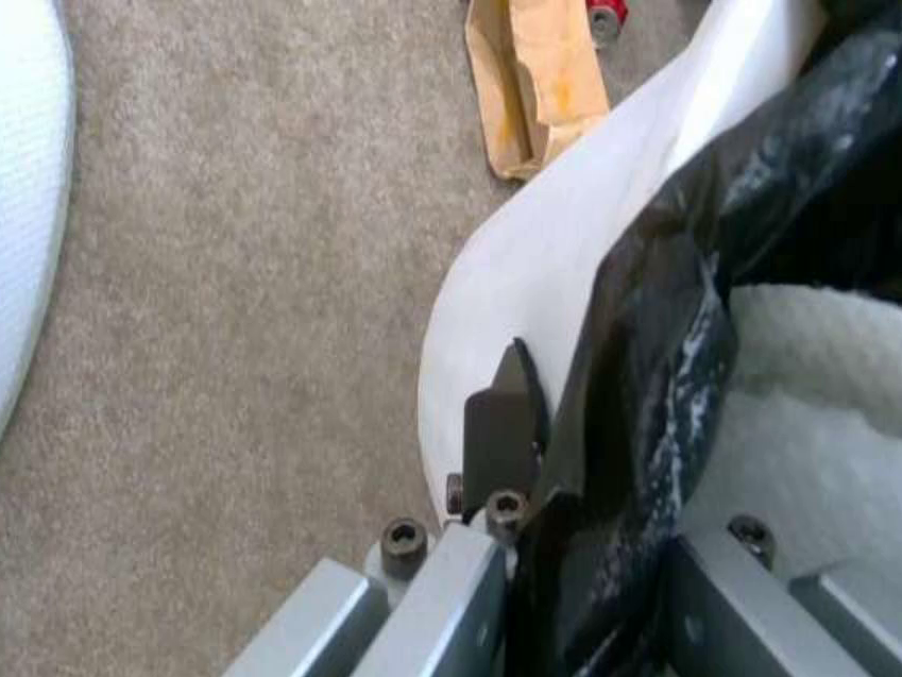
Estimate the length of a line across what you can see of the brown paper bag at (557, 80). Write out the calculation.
True size ≈ 12.1 cm
Endpoints: (476, 95), (601, 73)
Size in pixels = √((601 − 476)² + (95 − 73)²) = 127 px
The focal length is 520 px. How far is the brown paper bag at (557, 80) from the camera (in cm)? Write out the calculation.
Depth = focal length × true size ÷ size in pixels = 520 × 12.1 ÷ 127 = 49.5 cm
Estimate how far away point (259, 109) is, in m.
0.38
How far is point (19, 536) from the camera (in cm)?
25.3
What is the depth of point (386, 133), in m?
0.44
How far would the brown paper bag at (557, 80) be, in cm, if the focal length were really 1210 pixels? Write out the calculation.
Depth = focal length × true size ÷ size in pixels = 1210 × 12.1 ÷ 127 = 115.3 cm
